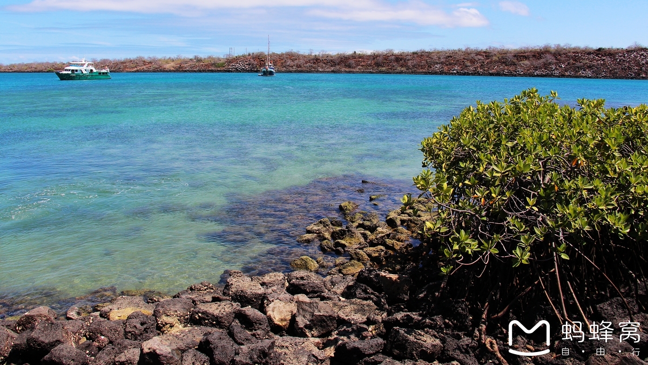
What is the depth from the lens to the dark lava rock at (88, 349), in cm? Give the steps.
Opposite edges: (78, 345), (95, 356)
Real span across the view ~ 23.8 cm
Apparent span = sqrt((95 - 78)**2 + (356 - 345)**2) = 20 px
Focal length ~ 480 px
Depth = focal length * real span / apparent span = 480 * 23.8 / 20 = 571.2 cm
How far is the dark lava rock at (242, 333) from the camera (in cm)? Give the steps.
Opposite edges: (233, 320), (256, 342)
Real span across the view ~ 36.3 cm
Apparent span = sqrt((256 - 233)**2 + (342 - 320)**2) = 32 px
Depth = focal length * real span / apparent span = 480 * 36.3 / 32 = 544.5 cm
